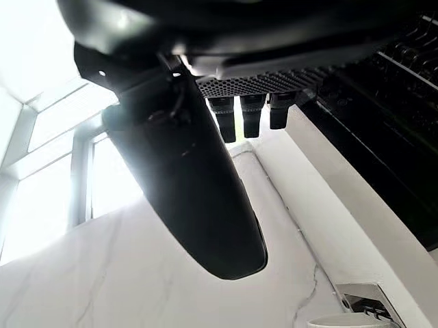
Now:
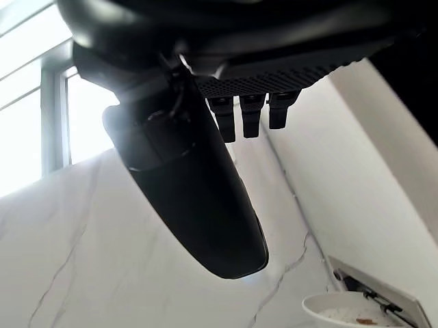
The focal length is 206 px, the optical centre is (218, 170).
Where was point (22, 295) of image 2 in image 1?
out of view
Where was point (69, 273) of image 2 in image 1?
out of view
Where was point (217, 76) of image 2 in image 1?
on the gripper
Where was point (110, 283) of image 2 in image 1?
out of view
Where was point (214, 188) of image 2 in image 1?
on the gripper
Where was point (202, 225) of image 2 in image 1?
on the gripper
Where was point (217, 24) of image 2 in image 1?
on the gripper
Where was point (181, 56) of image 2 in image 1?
on the gripper
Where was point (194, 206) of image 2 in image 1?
on the gripper
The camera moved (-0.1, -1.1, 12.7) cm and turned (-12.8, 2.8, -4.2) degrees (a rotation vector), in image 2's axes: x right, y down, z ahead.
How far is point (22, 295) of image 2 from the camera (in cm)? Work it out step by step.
In image 1: out of view, so can't triangulate
Depth ≈ 75.1 cm
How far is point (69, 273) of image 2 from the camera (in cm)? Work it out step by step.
In image 1: out of view, so can't triangulate
Depth ≈ 74.0 cm
